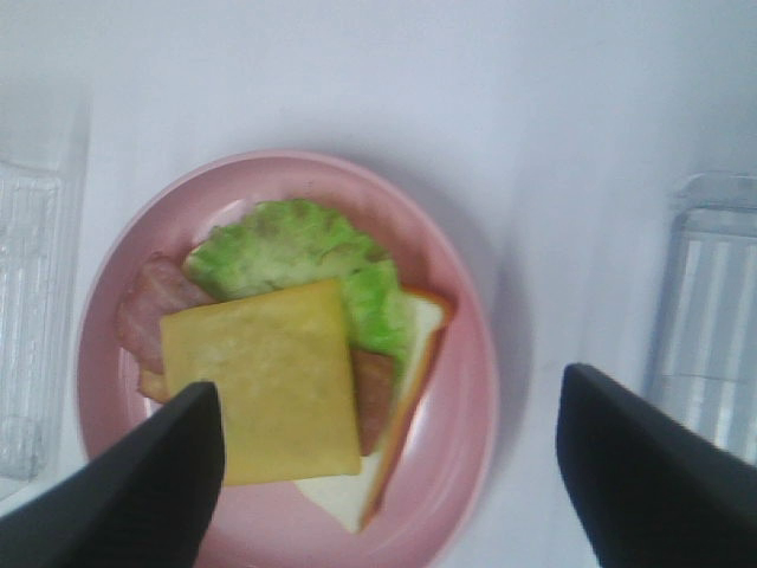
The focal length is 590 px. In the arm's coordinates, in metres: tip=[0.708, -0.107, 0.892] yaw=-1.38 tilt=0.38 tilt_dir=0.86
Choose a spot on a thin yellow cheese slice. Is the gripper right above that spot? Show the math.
Thin yellow cheese slice: at (272, 349)
Going straight down, the gripper lands at: (444, 317)
Offset right in the image ≈ -0.073 m
Offset up in the image ≈ -0.016 m
Image right, in the arm's axes = (cos(yaw), sin(yaw)) = (cos(-1.38), sin(-1.38)) = (0.190, -0.982)
Image up, in the arm's axes = (-sin(yaw), cos(yaw)) = (0.982, 0.190)
Move = offset right × image right + offset up × image up = -0.073 × (0.190, -0.982) + (-0.016) × (0.982, 0.190) = (-0.030, 0.069) m
Target = tip + move = (0.708, -0.107) + (-0.030, 0.069) = (0.678, -0.038) m
Distance to move = √((-0.030)² + 0.069²) = 0.075 m
Lined up (within 0.02 m)? 0.075 ≥ 0.02, so no
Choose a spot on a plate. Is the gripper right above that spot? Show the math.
Plate: at (266, 525)
Going straight down, the gripper lands at: (444, 317)
Offset right in the image ≈ -0.086 m
Offset up in the image ≈ -0.109 m
Image right, in the arm's axes = (cos(yaw), sin(yaw)) = (cos(-1.38), sin(-1.38)) = (0.190, -0.982)
Image up, in the arm's axes = (-sin(yaw), cos(yaw)) = (0.982, 0.190)
Move = offset right × image right + offset up × image up = -0.086 × (0.190, -0.982) + (-0.109) × (0.982, 0.190) = (-0.123, 0.064) m
Target = tip + move = (0.708, -0.107) + (-0.123, 0.064) = (0.585, -0.043) m
Distance to move = √((-0.123)² + 0.064²) = 0.139 m
Lined up (within 0.02 m)? 0.139 ≥ 0.02, so no
